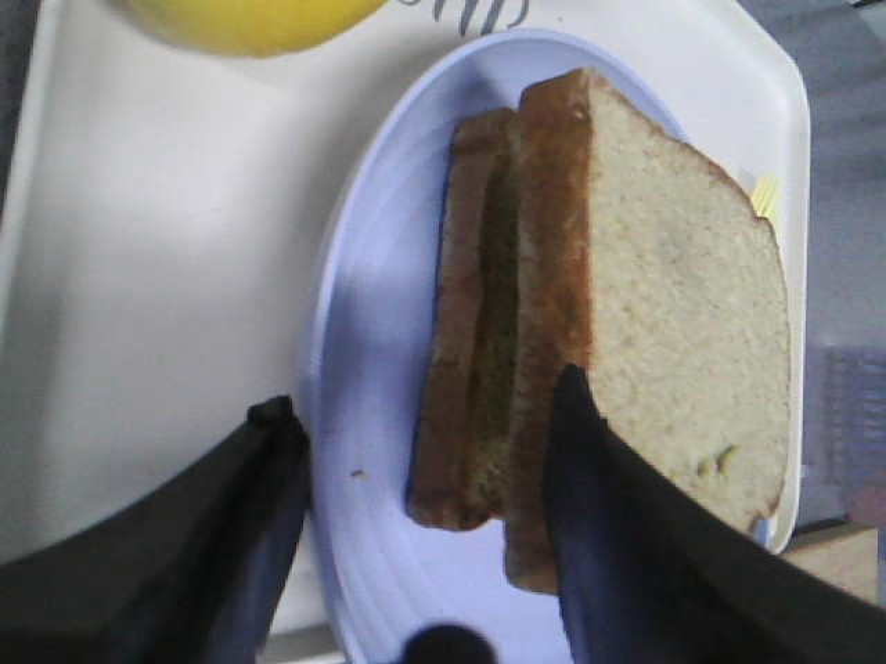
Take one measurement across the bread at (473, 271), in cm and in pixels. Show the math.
True span: about 11.0 cm
Edge pixels: (453, 529), (486, 114)
Span in pixels = sqrt((486 - 453)^2 + (529 - 114)^2) = 416 px
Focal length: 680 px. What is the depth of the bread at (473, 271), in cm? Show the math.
Depth = focal length * true span / span in pixels = 680 * 11.0 / 416 = 18.0 cm
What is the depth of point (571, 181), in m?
0.157
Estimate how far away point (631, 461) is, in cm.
9.8
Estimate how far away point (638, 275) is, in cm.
17.7
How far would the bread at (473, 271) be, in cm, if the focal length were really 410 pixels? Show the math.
Depth = focal length * true span / span in pixels = 410 * 11.0 / 416 = 10.8 cm
